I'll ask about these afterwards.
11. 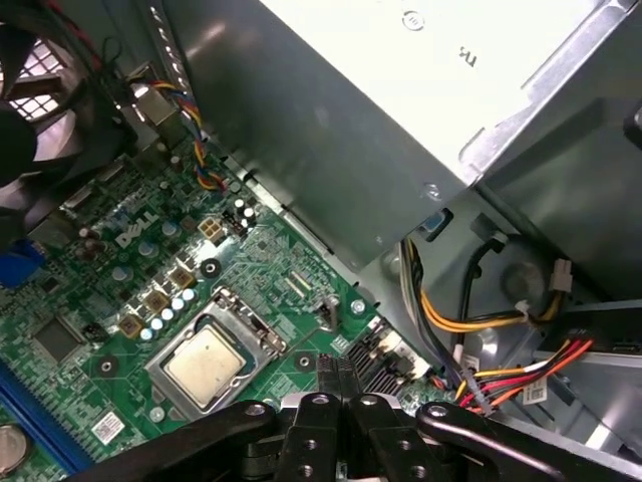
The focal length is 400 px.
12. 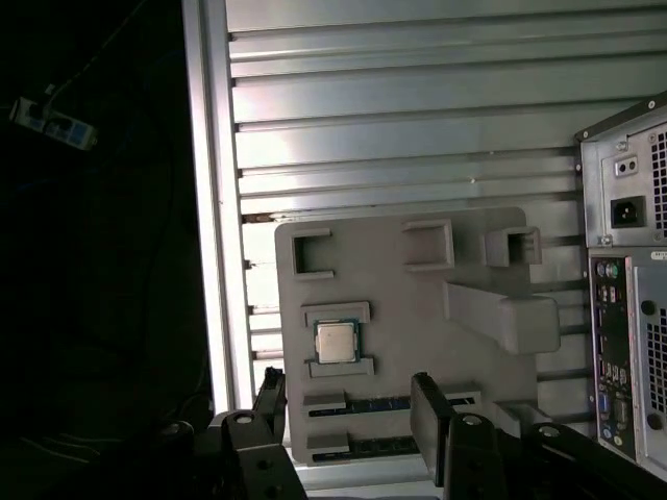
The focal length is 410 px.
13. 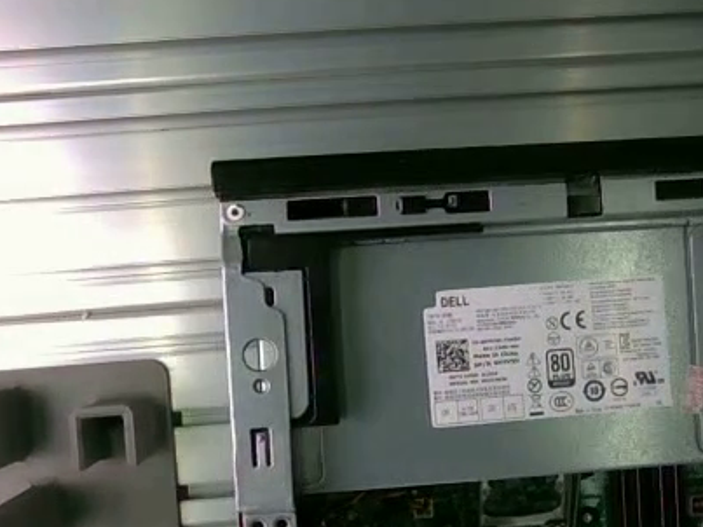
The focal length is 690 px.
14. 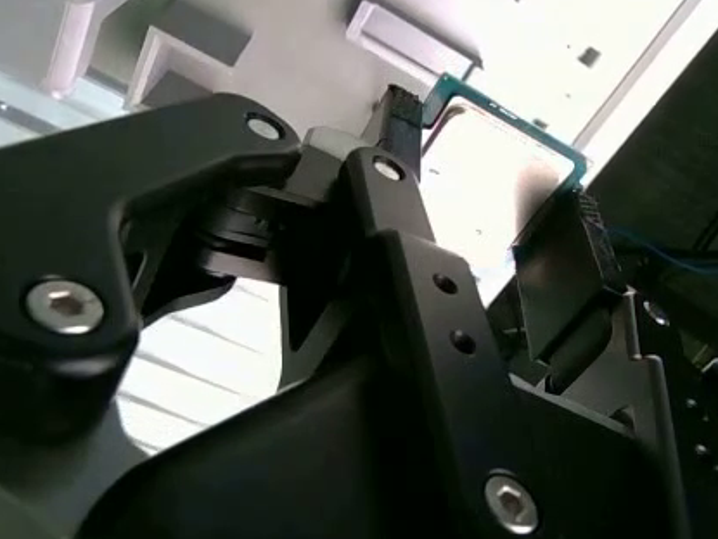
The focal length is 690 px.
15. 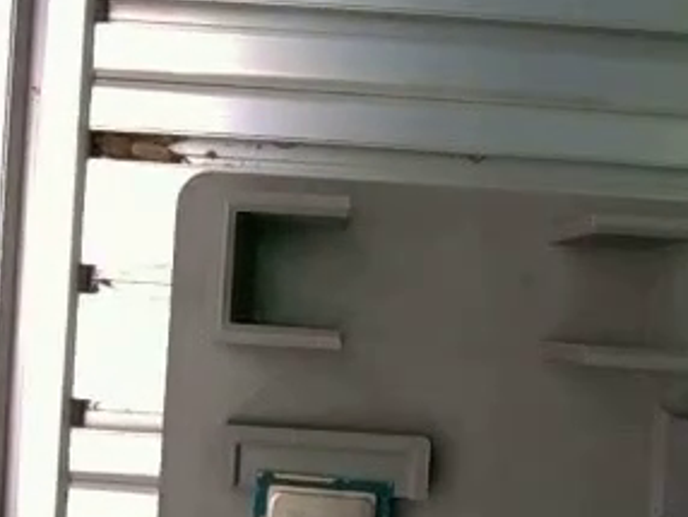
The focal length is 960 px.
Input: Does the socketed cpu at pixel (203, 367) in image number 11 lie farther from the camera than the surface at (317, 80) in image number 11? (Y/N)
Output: Y.
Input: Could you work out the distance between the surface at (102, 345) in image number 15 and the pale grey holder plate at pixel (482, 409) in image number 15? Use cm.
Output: Approx. 11.3 cm.
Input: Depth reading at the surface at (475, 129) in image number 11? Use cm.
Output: Approx. 10.2 cm.
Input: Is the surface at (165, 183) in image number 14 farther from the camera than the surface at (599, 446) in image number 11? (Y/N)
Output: N.
